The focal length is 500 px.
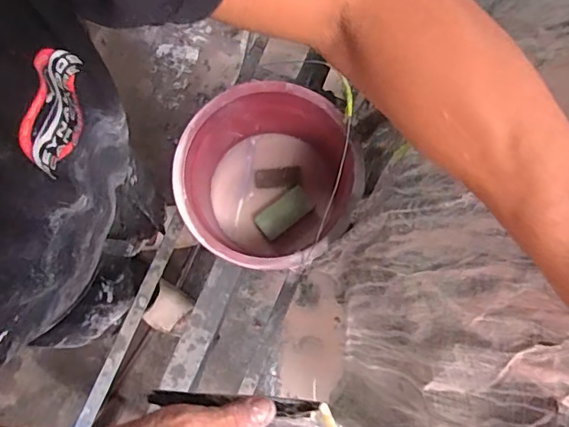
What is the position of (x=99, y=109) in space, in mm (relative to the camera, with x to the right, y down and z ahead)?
(-139, -78, 375)

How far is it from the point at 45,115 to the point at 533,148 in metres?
0.269

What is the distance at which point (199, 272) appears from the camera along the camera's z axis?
1.397 meters

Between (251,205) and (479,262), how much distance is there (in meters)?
0.495

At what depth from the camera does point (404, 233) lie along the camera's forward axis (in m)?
0.511

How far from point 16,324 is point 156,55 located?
120.5cm

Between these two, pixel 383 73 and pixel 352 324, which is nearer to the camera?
pixel 383 73

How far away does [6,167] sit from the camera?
28.3 cm

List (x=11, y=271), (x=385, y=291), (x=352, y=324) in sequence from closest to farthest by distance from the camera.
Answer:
(x=11, y=271)
(x=385, y=291)
(x=352, y=324)

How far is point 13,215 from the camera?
1.025ft

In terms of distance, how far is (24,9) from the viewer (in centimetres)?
23.6

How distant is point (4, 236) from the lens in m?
0.312

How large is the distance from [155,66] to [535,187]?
135.1 centimetres

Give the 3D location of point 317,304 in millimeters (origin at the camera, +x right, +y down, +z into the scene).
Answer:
(93, 255, 1393)

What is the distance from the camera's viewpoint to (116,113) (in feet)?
1.266

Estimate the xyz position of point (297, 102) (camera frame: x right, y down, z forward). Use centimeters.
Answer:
(1.9, -16.7, 75.4)

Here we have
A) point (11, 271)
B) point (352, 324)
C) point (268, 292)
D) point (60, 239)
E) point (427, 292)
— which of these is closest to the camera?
point (11, 271)

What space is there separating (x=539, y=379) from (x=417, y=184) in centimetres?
21.9

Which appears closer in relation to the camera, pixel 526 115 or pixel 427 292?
pixel 526 115

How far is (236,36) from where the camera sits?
1463 millimetres

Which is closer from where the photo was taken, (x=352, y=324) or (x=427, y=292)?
(x=427, y=292)

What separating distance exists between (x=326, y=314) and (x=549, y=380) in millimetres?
1019

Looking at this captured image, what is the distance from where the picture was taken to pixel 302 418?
1.159 feet
